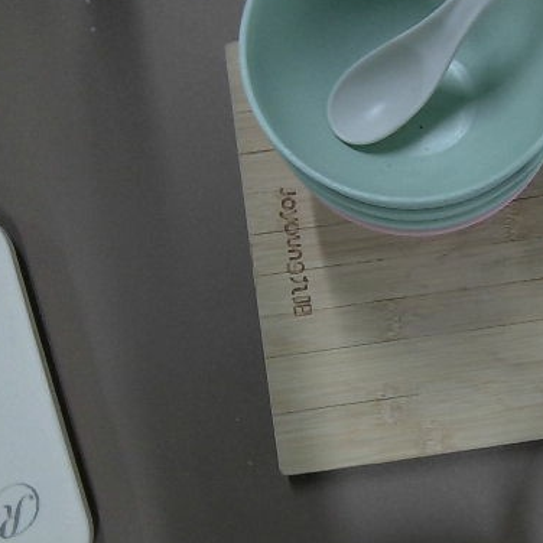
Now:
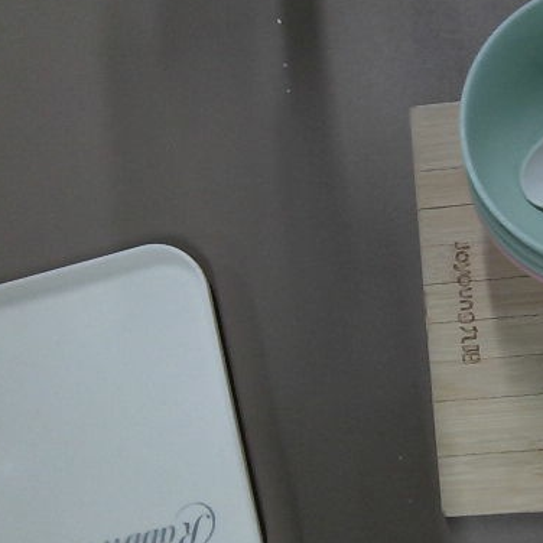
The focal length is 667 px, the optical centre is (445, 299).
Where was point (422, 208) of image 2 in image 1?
[243, 153]
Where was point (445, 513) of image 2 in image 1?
[283, 472]
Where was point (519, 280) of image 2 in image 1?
[349, 225]
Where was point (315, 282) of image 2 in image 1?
[133, 238]
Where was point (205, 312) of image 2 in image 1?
[11, 277]
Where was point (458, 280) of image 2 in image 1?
[285, 229]
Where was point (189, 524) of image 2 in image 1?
[11, 507]
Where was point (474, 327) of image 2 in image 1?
[304, 277]
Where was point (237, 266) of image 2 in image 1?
[45, 224]
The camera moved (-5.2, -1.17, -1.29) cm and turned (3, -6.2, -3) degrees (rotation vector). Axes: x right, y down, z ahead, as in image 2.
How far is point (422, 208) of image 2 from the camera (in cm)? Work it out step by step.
In image 1: (243, 153)
Lens distortion: small
Corrected for the turn = (243, 153) rotated by (-3, 6.2, 3) degrees = (328, 184)
Disparity in x = 328 - 422 = -94 px
Pixels from centre = 328 - 445 = -117 px
Depth = (focal length · move right - pixels from centre · move ahead) / disparity = (667 · (-5.2) - (-117) · (-1.29)) / (-94) = (-3468.4 - 150.93) / (-94) = -3619.33 / (-94) = 38.5 cm
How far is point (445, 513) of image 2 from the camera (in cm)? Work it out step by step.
In image 1: (283, 472)
Lens distortion: small
Corrected for the turn = (283, 472) rotated by (-3, 6.2, 3) degrees = (346, 499)
Disparity in x = 346 - 445 = -99 px
Pixels from centre = 346 - 445 = -99 px
Depth = (focal length · move right - pixels from centre · move ahead) / disparity = (667 · (-5.2) - (-99) · (-1.29)) / (-99) = (-3468.4 - 127.71) / (-99) = -3596.11 / (-99) = 36.3 cm
